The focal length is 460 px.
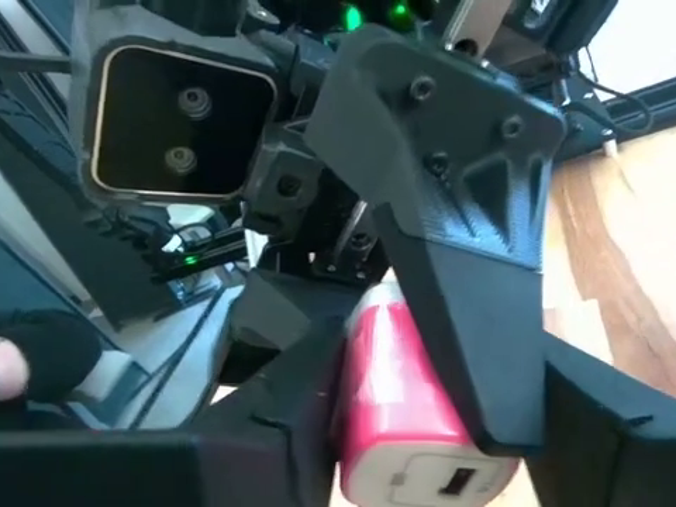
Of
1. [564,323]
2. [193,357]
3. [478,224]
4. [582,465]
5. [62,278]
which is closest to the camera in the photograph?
[582,465]

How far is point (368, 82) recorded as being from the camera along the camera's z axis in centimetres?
9.6

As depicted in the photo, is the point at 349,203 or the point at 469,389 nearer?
the point at 469,389

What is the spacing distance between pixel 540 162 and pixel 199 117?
9.3 cm

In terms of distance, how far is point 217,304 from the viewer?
2.58 meters

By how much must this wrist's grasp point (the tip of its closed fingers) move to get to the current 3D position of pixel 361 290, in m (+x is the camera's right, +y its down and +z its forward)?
(-0.014, -0.005, 0.048)

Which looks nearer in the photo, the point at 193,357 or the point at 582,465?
the point at 582,465

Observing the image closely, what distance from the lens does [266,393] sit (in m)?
0.07

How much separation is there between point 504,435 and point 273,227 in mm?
98

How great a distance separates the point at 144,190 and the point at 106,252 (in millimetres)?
2892

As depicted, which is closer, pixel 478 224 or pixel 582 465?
pixel 582 465

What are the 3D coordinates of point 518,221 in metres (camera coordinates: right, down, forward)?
(0.040, -0.007, 0.098)

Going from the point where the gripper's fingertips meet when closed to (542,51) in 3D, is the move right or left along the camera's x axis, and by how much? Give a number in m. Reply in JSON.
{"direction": "right", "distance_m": 0.039}

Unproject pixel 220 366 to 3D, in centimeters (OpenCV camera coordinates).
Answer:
(-4.2, 4.1, 17.0)

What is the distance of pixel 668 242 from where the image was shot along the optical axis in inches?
12.84

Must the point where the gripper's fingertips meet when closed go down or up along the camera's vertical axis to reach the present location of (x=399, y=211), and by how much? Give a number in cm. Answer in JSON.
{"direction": "up", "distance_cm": 2.6}

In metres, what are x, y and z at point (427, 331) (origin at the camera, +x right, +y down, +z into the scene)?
(0.016, 0.014, 0.081)

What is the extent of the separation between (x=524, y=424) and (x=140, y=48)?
11.9cm

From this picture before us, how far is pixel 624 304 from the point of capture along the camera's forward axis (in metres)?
0.31

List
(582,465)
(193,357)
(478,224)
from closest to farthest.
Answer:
(582,465) → (478,224) → (193,357)

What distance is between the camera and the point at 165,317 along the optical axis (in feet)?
9.13

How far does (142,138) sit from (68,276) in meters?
3.09

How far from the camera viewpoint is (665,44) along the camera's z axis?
21.94 inches

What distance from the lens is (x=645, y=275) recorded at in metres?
0.32

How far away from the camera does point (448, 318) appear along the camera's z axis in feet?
0.26

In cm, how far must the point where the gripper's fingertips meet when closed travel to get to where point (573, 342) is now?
24.7
